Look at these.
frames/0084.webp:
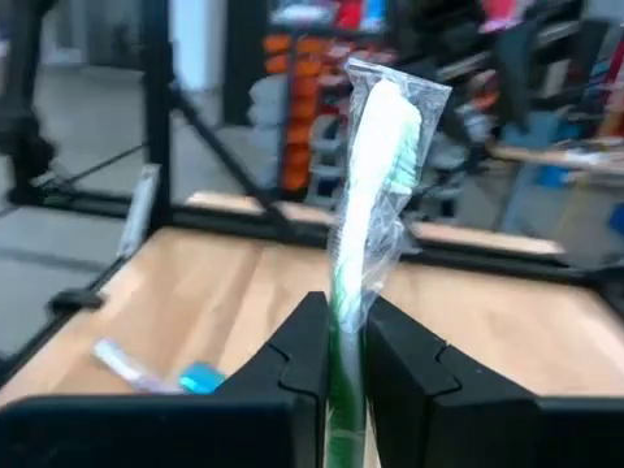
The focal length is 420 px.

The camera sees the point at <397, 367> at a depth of 0.070 m.
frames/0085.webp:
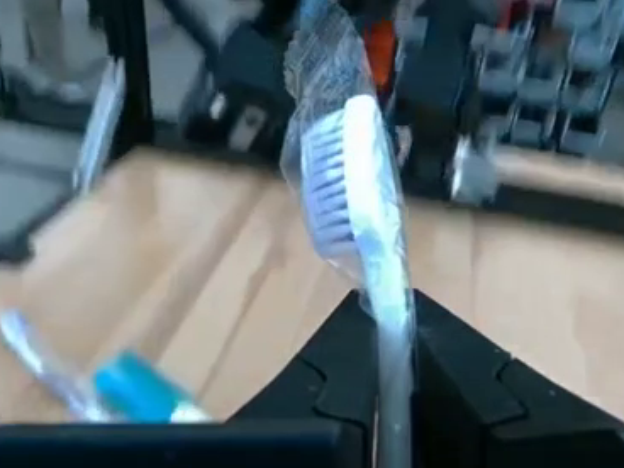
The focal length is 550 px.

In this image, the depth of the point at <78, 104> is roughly 0.745 m.
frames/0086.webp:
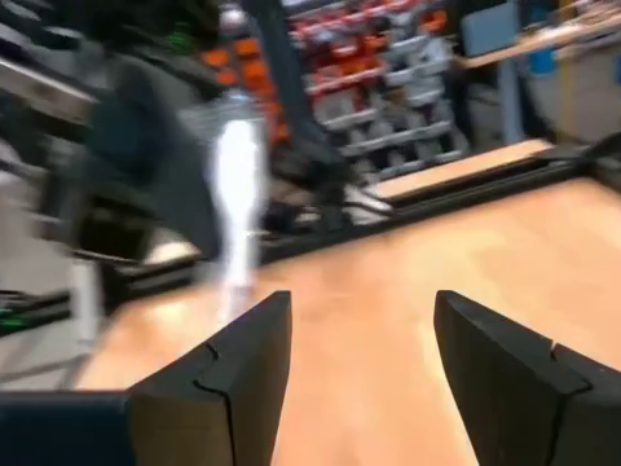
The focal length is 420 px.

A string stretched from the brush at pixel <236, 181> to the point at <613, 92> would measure 3.825 m.
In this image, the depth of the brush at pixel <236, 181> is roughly 0.147 m.
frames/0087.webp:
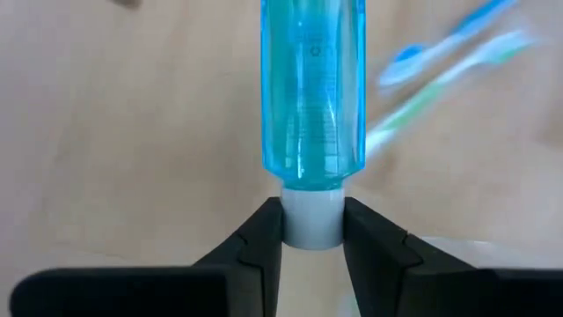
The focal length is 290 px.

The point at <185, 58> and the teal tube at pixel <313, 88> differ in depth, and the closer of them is the teal tube at pixel <313, 88>.
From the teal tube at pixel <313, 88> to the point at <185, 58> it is 0.088 m.
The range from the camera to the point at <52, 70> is 0.125 m.
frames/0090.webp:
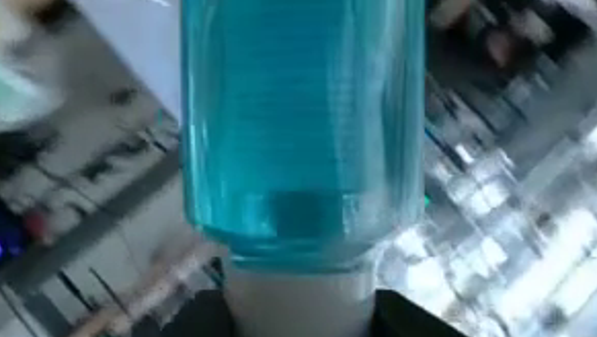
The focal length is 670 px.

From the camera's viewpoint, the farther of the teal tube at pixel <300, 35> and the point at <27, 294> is the point at <27, 294>.
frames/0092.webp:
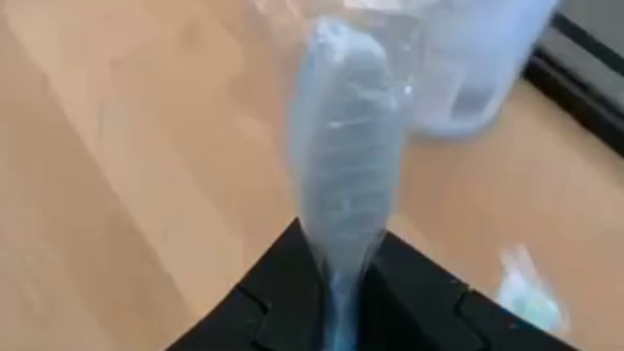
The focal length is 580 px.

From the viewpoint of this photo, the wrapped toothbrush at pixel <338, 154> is 0.086 m away.
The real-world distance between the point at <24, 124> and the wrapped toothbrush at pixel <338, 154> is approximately 0.365 m.
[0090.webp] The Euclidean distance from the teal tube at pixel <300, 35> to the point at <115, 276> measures 2.869 m.
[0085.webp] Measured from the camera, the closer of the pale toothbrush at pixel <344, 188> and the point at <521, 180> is the pale toothbrush at pixel <344, 188>.
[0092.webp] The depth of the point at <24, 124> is 0.386 m.
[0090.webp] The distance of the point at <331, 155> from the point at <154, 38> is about 0.323 m.
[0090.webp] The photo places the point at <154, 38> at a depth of 0.384 m.
